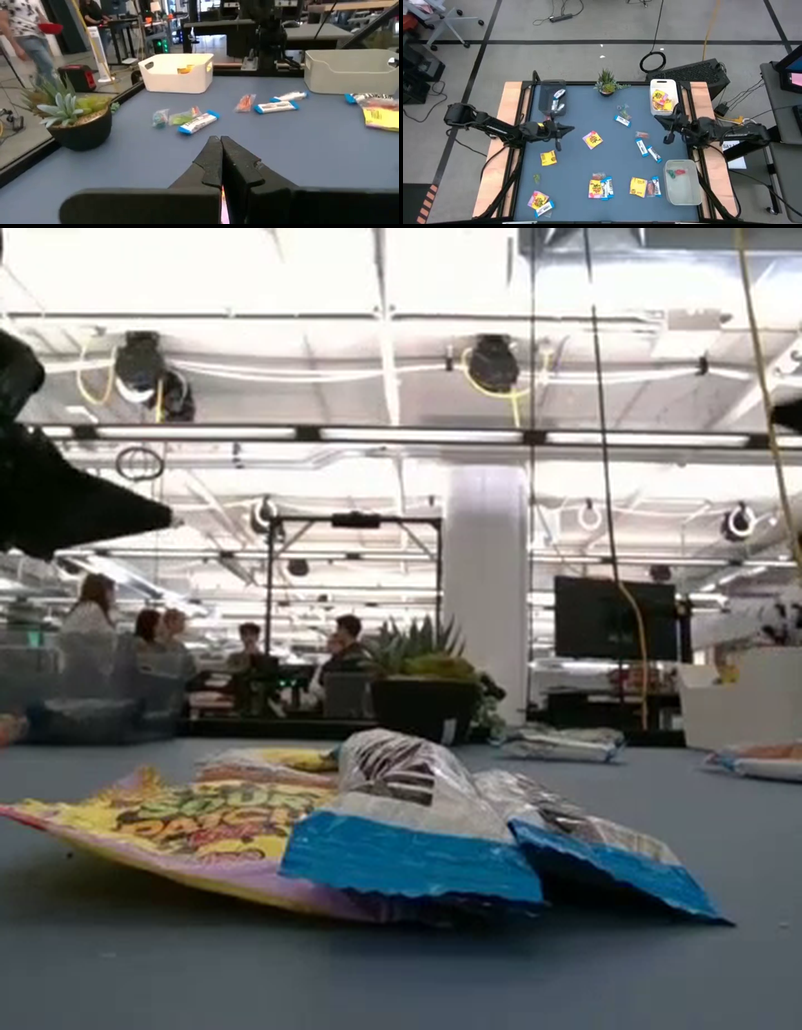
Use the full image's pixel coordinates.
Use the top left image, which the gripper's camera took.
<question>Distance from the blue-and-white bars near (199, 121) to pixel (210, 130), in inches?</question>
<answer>1.0</answer>
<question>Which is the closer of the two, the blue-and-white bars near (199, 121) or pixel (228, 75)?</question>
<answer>blue-and-white bars near (199, 121)</answer>
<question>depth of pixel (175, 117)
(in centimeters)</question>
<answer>42.2</answer>
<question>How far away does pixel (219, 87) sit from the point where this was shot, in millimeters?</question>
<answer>575</answer>
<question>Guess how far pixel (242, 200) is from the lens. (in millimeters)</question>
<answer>66</answer>
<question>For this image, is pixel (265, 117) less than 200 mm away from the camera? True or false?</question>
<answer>false</answer>
